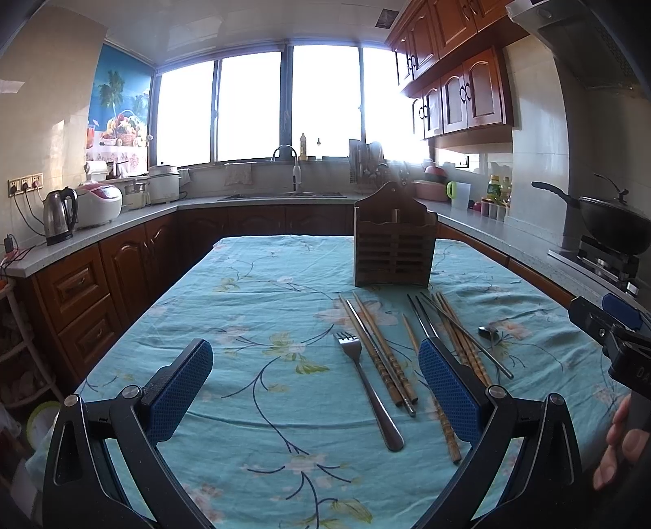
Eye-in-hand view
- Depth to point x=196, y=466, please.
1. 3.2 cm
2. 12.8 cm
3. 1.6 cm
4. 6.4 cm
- 2.
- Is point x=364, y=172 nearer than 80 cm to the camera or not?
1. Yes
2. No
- 2.
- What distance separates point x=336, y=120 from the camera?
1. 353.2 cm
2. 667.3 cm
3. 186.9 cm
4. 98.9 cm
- 3.
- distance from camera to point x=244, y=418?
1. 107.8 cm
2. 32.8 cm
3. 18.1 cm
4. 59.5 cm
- 3.
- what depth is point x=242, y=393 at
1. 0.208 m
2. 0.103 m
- 1.
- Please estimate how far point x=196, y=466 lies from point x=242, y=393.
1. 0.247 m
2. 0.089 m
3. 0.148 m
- 2.
